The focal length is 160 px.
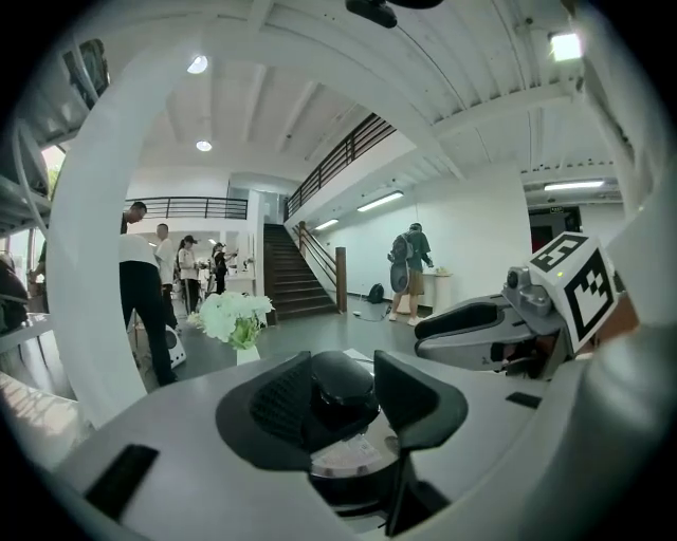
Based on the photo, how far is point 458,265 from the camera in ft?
7.811

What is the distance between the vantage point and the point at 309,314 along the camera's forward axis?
9.198ft

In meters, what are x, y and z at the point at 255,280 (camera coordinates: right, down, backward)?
(-1.297, 0.107, -2.249)

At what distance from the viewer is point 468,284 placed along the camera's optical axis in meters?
2.247

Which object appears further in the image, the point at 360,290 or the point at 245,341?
the point at 360,290

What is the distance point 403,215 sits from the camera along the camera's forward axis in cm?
325.0

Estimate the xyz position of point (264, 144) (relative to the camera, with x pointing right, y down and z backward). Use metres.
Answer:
(-3.146, -5.353, -5.164)

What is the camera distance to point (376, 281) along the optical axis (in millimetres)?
3936

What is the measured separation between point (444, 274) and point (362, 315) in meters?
1.544

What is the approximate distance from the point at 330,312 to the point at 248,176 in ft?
22.341

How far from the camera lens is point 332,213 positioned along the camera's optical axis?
4788 millimetres

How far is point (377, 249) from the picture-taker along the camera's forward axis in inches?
153.13

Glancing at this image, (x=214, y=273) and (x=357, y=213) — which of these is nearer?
(x=214, y=273)

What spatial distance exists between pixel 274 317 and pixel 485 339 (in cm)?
259.2

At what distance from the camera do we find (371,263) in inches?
158.85

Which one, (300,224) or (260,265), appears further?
(300,224)

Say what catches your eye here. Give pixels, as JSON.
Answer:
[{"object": "black knob", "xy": [341, 384]}]

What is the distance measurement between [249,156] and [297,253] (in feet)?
16.001
